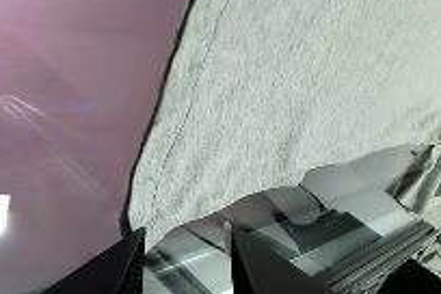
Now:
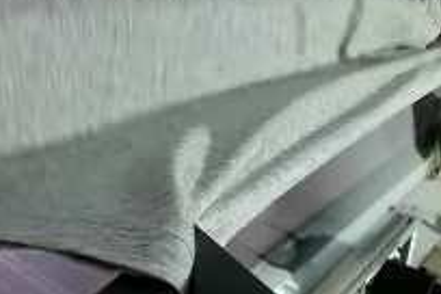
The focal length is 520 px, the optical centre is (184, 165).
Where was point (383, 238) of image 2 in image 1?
[406, 238]
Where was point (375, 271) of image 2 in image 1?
[397, 264]
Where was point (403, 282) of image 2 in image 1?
[421, 284]
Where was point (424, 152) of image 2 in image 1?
out of view
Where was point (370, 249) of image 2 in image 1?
[397, 242]
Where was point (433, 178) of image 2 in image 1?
out of view
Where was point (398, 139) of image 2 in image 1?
out of view
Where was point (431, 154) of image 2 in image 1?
out of view
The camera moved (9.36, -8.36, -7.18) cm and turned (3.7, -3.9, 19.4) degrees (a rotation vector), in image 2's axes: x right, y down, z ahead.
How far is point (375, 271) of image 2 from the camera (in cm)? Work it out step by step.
Match in image 1: (397, 264)
Lens distortion: small
Without the rotation = (397, 264) rotated by (-3.7, 3.9, -19.4) degrees = (469, 216)
Shift in x = 469 - 375 = 94 px
Pixels from centre = 469 - 184 = 285 px
Depth = (focal length * move right - pixels from centre * move ahead) / shift = (520 * 9.36 - 285 * (-7.18)) / 94 = (4867.2 - (-2046.3)) / 94 = 6913.5 / 94 = 73.5 cm
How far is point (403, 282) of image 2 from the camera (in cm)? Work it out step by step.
Match in image 1: (421, 284)
Lens distortion: small
Without the rotation = (421, 284) rotated by (-3.7, 3.9, -19.4) degrees = (501, 228)
Shift in x = 501 - 403 = 98 px
Pixels from centre = 501 - 184 = 317 px
Depth = (focal length * move right - pixels from centre * move ahead) / shift = (520 * 9.36 - 317 * (-7.18)) / 98 = (4867.2 - (-2276.06)) / 98 = 7143.26 / 98 = 72.9 cm
